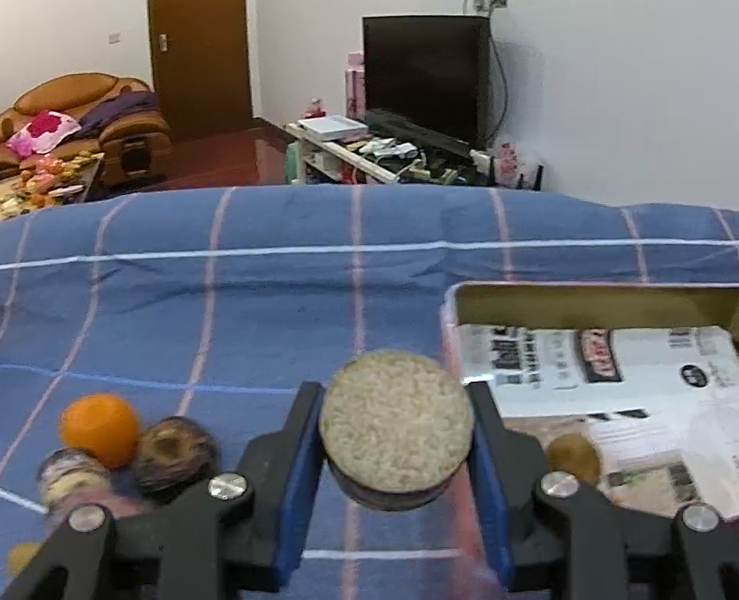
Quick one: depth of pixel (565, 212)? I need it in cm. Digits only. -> 28.4
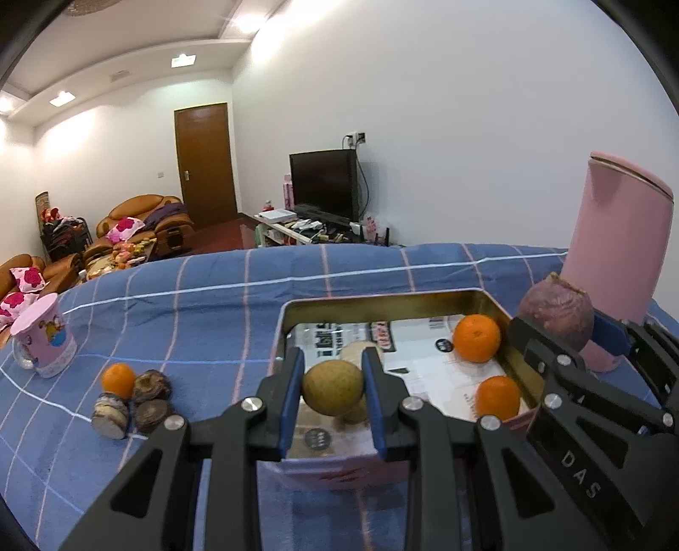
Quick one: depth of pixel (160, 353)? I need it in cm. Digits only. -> 23.0
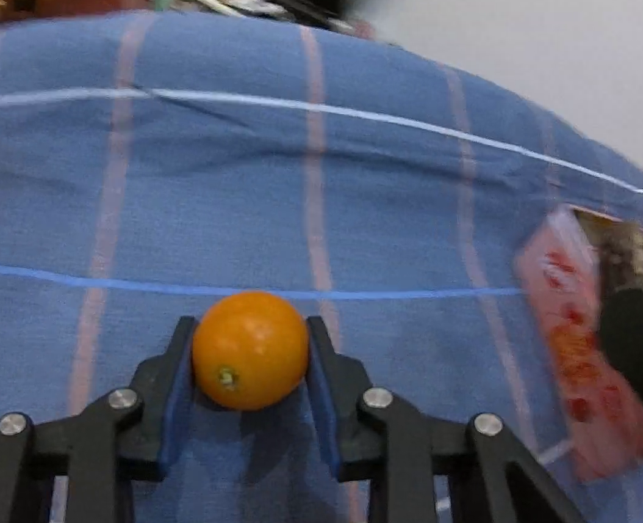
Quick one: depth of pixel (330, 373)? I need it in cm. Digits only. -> 9.4
